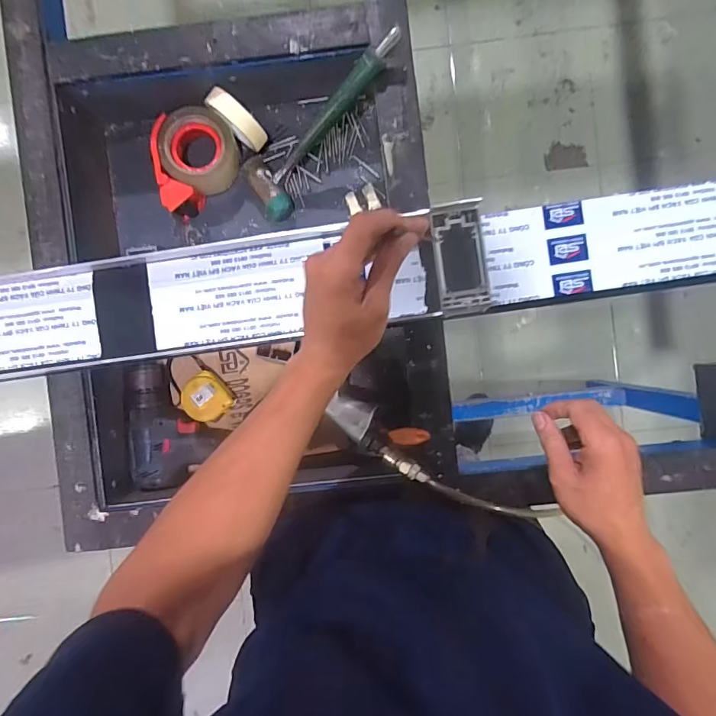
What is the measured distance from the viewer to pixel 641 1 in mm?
1349

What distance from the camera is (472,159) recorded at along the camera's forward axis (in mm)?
1347

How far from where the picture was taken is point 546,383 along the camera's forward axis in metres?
1.366

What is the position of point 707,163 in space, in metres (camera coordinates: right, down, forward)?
(1.031, -0.572, 1.310)

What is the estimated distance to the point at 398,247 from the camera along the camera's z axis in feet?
1.169

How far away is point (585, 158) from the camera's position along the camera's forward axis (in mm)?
1356

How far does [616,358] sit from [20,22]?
1.519 metres

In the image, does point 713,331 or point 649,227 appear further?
point 713,331

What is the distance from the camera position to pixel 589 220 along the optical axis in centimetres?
49.4

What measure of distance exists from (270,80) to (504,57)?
103.9 centimetres

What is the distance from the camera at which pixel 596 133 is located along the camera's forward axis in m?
1.372

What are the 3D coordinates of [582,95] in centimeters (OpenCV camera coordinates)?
(69.0, -80.8, 136.9)

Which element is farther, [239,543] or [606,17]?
[606,17]

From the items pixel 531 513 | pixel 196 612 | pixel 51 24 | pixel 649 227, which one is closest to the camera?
pixel 196 612

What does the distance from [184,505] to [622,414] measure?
1393mm

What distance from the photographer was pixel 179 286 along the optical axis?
1.675ft

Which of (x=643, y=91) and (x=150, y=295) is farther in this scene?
(x=643, y=91)

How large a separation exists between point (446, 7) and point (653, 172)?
31.82 inches

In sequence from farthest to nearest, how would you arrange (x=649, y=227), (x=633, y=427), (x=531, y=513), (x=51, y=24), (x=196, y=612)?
(x=633, y=427)
(x=51, y=24)
(x=531, y=513)
(x=649, y=227)
(x=196, y=612)

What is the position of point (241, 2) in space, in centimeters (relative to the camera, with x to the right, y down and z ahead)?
(-36.5, -111.3, 139.2)

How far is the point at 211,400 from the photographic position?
0.650 m

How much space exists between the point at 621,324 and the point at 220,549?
54.59 inches

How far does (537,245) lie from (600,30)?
1.333m
